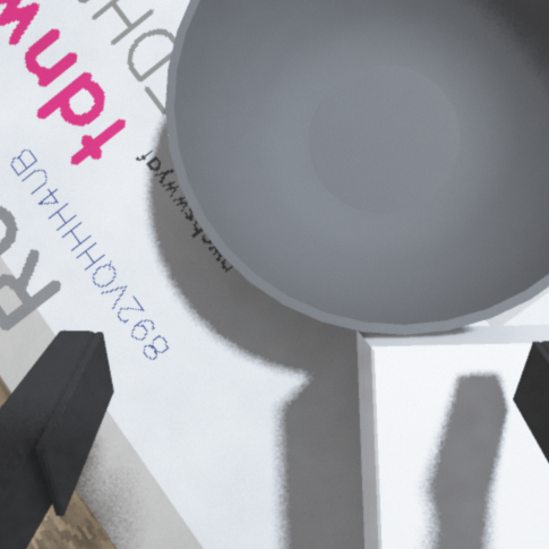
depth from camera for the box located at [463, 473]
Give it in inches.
4.9 in.
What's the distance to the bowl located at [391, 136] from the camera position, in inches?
7.8 in.
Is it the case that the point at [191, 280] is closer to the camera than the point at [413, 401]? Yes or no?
No.
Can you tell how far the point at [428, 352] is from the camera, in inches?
5.0 in.
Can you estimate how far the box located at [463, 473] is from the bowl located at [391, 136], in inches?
5.0 in.
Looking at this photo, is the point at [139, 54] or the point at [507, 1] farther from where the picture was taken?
The point at [139, 54].
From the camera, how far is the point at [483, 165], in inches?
7.6 in.
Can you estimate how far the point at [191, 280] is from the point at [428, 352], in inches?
4.3 in.
